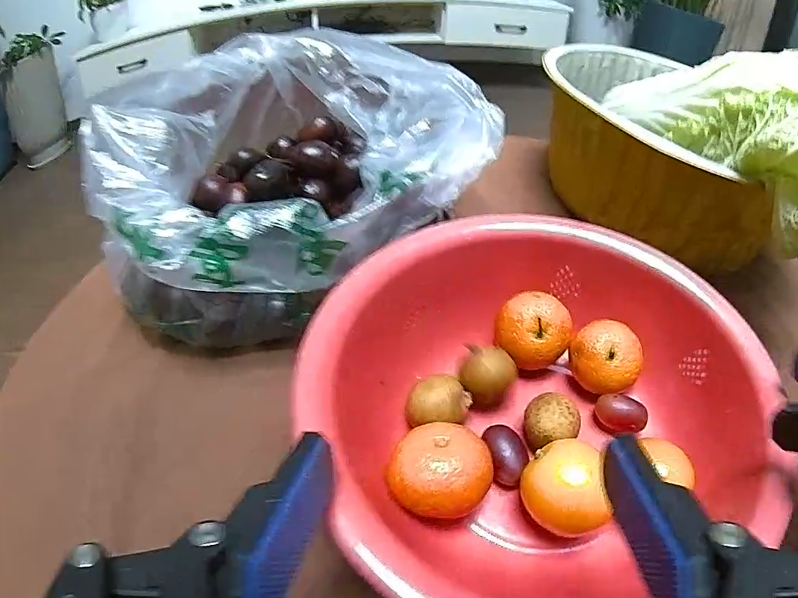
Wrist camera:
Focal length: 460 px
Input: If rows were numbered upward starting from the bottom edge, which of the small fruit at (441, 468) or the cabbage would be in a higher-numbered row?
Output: The cabbage.
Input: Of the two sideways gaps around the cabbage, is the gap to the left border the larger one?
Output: Yes.
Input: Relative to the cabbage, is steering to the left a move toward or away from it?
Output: Away from.
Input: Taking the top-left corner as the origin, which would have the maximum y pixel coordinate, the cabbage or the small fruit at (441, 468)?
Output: The small fruit.
